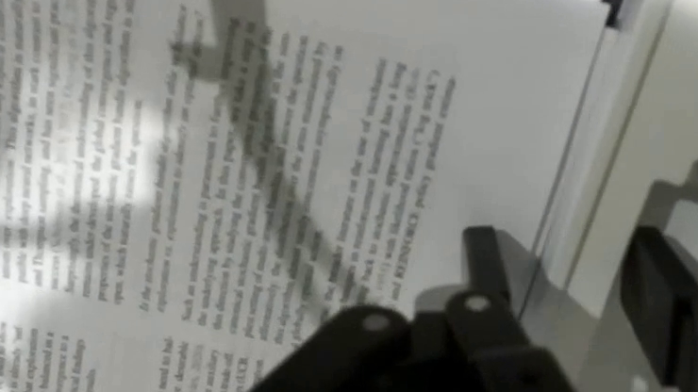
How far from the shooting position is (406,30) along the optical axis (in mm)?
162

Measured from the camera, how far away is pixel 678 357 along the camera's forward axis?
135 mm

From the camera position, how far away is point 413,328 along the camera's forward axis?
0.127 meters

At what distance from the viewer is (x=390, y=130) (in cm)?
16.9

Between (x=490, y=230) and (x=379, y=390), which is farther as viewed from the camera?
(x=490, y=230)

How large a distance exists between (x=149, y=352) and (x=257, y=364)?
0.097 feet

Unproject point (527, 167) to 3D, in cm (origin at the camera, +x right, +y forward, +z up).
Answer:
(4.4, 16.6, 0.7)

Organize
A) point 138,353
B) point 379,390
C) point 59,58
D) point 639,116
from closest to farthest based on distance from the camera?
point 379,390 → point 639,116 → point 59,58 → point 138,353

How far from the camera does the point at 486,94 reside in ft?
0.534

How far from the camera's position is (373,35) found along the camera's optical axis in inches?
6.43

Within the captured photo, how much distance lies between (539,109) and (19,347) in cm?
15.6

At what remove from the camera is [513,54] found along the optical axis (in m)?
0.159

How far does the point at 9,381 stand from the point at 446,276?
0.420 feet

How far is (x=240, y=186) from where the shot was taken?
17.9cm

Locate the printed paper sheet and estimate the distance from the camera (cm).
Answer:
[144, 151], 18.1 cm

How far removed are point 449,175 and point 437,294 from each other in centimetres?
3.1

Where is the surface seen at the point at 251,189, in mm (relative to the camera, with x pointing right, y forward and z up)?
(-24, 179, 1)
